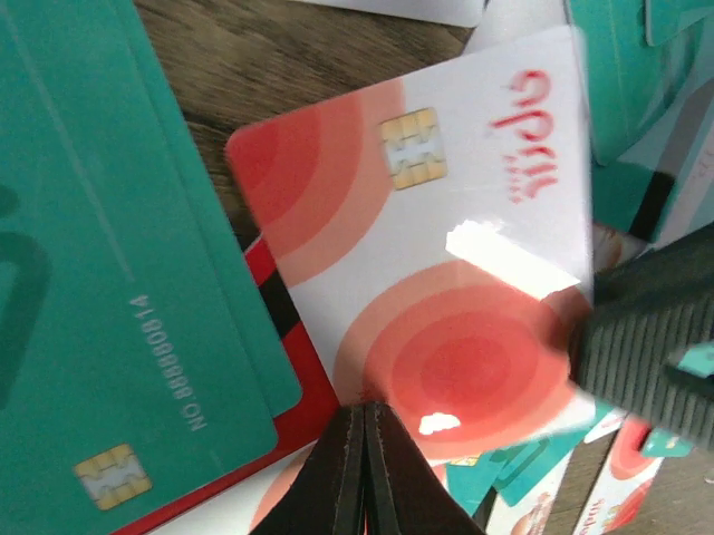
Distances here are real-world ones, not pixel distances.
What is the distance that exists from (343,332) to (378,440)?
0.83 inches

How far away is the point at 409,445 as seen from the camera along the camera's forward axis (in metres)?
0.07

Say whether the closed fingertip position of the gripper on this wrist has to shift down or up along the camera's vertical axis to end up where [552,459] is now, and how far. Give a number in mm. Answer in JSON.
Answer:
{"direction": "down", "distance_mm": 31}

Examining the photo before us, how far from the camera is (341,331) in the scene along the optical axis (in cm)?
8.5

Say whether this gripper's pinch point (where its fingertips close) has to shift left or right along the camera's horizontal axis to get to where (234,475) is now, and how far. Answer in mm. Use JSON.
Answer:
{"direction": "left", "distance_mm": 26}

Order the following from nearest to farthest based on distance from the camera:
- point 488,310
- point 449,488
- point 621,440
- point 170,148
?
point 170,148, point 488,310, point 449,488, point 621,440

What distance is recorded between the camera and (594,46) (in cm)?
9.9

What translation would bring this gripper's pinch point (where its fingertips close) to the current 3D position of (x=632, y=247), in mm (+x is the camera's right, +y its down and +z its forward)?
(82, -42, 38)

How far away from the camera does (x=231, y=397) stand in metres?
0.08

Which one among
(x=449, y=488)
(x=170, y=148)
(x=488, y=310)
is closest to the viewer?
(x=170, y=148)

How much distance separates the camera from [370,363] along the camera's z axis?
0.288 feet

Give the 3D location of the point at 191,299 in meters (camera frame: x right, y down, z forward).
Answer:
(-0.028, 0.005, 0.071)

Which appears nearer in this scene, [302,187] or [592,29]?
[302,187]

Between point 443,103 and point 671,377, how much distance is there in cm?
6.4

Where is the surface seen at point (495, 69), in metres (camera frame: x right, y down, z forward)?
(0.023, -0.035, 0.075)

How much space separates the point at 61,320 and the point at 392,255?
5.4cm

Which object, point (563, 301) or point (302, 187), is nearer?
point (302, 187)

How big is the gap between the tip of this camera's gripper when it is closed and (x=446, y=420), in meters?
0.02

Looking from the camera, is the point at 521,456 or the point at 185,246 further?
the point at 521,456

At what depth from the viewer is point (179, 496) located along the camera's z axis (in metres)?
0.08

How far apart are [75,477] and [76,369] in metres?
0.02

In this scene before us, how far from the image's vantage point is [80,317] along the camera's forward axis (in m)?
0.07

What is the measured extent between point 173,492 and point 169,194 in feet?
0.18

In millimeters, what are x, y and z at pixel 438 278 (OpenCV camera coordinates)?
(15, 1, 85)

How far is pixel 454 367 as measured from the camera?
0.09 meters

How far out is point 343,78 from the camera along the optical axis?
0.07m
